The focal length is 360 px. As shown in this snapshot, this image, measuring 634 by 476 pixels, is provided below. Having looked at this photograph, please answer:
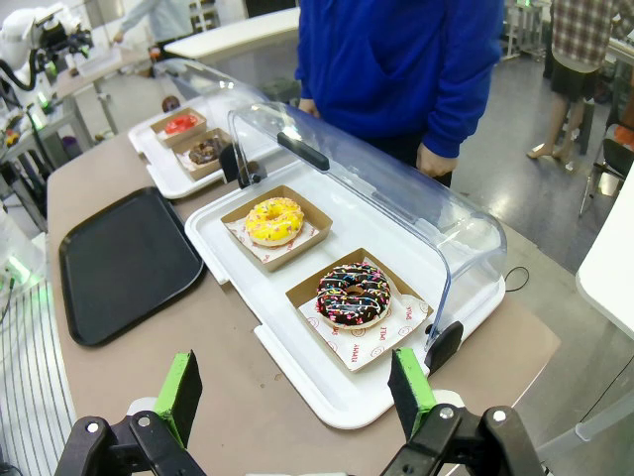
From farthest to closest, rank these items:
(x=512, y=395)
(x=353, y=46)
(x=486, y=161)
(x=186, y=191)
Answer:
(x=486, y=161)
(x=186, y=191)
(x=353, y=46)
(x=512, y=395)

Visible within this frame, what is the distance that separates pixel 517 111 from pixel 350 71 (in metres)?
2.532

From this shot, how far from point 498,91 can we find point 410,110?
110.15 inches

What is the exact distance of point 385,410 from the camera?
349 millimetres

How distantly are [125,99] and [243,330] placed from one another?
3977 millimetres

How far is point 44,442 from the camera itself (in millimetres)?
453

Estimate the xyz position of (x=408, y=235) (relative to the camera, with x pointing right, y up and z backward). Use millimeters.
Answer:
(143, 16, -549)

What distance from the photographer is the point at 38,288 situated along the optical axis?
0.713 meters

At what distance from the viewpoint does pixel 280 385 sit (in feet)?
1.338

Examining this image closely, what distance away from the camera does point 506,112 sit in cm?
245.6

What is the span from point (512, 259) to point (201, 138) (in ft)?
4.540

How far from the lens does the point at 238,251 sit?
560 millimetres

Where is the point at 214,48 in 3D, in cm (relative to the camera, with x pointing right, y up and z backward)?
(-46.0, 88.2, -138.7)

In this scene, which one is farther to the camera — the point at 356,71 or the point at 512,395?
the point at 356,71

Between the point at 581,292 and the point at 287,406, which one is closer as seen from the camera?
the point at 287,406

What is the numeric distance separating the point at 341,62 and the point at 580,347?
1358mm

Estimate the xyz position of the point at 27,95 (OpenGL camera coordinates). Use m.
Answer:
(-1.515, 0.782, -1.298)

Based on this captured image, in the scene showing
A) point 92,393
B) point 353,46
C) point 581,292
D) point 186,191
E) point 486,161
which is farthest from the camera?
point 486,161

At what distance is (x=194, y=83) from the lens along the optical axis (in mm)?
636

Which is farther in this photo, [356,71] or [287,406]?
[356,71]

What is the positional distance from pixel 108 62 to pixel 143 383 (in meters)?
2.560

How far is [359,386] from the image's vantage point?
394 mm

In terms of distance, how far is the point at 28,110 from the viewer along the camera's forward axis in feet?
4.224
